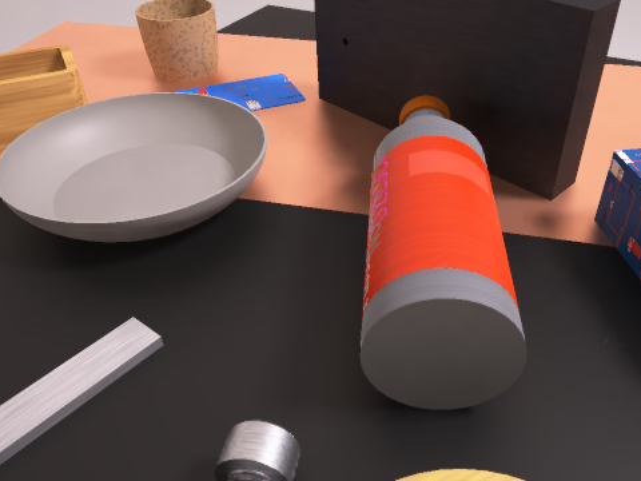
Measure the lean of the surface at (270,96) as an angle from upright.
approx. 90 degrees
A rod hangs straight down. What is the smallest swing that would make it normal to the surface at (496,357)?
approx. 90 degrees
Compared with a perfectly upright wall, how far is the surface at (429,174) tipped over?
approx. 83 degrees
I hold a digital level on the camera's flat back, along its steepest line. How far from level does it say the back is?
approx. 52 degrees
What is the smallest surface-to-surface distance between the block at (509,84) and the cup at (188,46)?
approx. 9.4 cm
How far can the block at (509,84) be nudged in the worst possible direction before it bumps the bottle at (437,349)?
approx. 0.8 cm
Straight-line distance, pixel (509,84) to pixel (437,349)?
approx. 17.5 cm
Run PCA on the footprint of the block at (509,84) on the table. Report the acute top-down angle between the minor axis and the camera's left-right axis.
approx. 40 degrees
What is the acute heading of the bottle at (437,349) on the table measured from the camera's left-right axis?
approx. 84 degrees
